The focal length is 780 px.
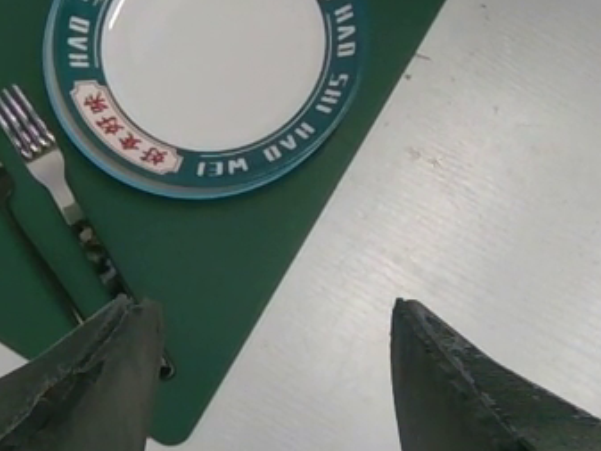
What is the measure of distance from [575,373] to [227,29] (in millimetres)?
313

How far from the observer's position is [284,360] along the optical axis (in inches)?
18.74

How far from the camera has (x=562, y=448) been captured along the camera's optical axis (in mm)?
78

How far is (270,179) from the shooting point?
1.559 feet

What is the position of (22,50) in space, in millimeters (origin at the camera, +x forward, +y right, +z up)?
(517, -194, 118)

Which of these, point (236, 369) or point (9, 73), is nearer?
point (236, 369)

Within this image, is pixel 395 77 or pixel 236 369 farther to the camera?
pixel 395 77

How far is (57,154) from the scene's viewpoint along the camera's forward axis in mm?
499

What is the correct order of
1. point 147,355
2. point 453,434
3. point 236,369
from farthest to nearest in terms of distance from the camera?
1. point 236,369
2. point 147,355
3. point 453,434

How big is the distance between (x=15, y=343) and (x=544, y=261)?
344mm

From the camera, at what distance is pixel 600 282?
48.7cm

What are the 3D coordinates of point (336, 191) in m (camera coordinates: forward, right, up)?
(0.497, 0.020, 0.018)

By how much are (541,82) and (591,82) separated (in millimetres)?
33

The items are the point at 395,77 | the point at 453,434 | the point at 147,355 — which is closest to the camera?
the point at 453,434

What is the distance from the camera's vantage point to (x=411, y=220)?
19.44 inches

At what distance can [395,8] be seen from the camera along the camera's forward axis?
1.710ft

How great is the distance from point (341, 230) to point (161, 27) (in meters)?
0.181

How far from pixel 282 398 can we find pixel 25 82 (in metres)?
0.274

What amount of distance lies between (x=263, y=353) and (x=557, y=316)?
18.8 centimetres

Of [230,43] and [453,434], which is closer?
[453,434]

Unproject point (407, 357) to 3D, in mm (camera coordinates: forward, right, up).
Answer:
(129, 17, -23)

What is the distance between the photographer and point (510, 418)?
8.7 cm

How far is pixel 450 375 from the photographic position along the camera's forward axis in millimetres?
100
